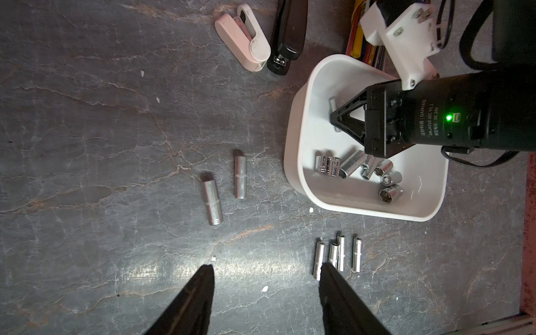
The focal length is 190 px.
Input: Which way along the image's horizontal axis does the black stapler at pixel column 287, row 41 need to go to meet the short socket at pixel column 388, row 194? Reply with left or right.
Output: right
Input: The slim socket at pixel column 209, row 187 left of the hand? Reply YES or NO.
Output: YES
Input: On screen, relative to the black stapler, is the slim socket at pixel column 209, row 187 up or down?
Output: down
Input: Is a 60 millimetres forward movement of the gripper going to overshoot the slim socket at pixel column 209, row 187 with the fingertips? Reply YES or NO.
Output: NO
